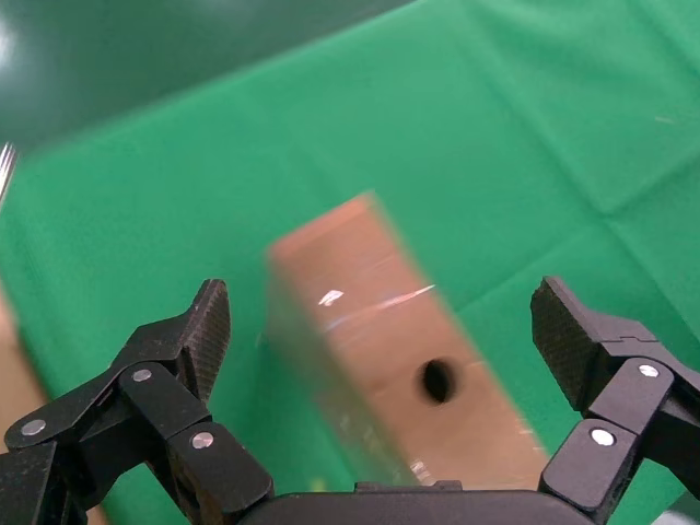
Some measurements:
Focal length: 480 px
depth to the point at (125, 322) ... 41.2 centimetres
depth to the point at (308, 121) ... 48.9 centimetres
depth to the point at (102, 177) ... 43.8 centimetres
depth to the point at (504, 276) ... 48.5 centimetres
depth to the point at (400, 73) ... 52.5 centimetres
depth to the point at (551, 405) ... 45.9 centimetres
